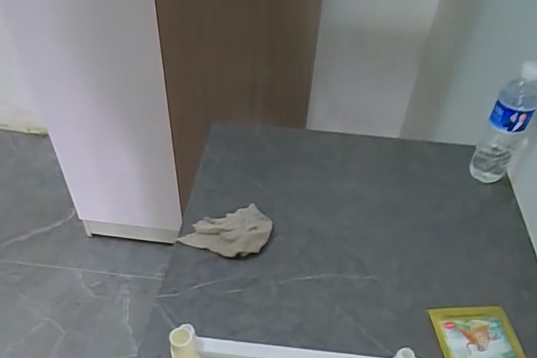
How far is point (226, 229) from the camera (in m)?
0.782
